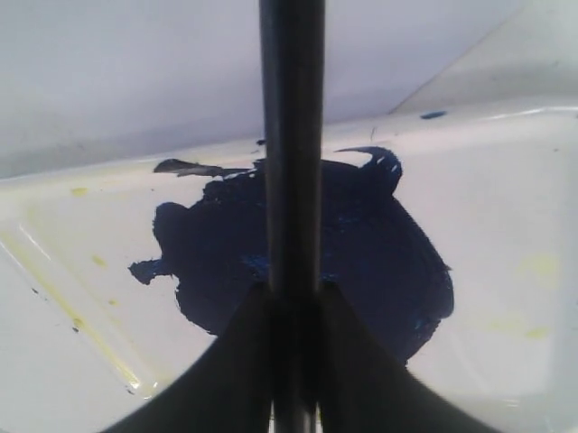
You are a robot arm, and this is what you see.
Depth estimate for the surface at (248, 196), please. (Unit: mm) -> 172
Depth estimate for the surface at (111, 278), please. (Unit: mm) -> 226
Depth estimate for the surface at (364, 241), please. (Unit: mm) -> 174
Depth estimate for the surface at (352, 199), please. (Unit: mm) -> 163
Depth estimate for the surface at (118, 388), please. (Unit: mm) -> 315
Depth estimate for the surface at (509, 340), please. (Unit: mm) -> 194
